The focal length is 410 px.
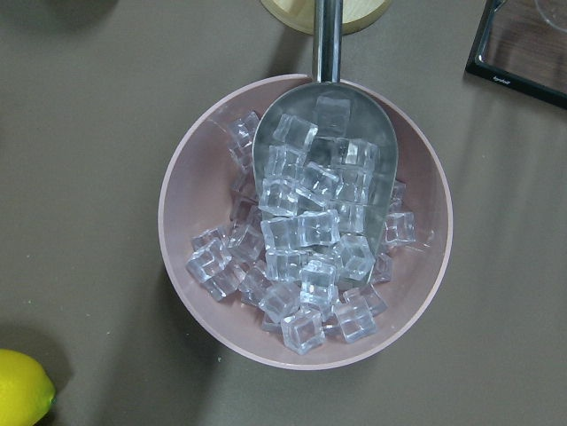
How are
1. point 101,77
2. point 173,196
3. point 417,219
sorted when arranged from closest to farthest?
point 173,196 → point 417,219 → point 101,77

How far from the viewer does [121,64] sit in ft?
1.246

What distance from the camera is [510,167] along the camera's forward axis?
0.387 meters

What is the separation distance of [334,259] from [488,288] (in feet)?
0.590

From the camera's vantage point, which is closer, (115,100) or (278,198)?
(278,198)

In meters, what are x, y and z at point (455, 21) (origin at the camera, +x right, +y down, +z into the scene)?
(0.168, -0.186, 0.402)

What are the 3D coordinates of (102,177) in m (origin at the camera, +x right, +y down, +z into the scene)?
(-0.163, -0.031, 0.367)

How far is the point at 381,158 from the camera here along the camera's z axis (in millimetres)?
287

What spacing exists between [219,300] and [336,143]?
5.64 inches

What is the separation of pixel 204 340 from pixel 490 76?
1.183ft

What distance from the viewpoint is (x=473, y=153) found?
1.269 ft

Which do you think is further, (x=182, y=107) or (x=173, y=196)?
(x=182, y=107)

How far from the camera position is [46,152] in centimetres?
36.7

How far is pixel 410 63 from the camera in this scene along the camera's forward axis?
0.394 m

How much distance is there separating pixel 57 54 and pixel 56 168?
0.351 feet

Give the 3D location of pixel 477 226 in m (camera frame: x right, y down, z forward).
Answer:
(0.179, 0.014, 0.379)

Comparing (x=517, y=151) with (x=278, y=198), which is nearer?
(x=278, y=198)

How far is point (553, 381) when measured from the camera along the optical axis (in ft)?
1.204

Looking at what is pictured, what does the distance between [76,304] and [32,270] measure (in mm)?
49

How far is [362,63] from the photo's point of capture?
392 mm

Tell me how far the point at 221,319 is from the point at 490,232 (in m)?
0.258

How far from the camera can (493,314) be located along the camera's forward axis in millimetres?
371

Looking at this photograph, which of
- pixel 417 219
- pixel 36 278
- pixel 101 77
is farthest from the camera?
pixel 101 77
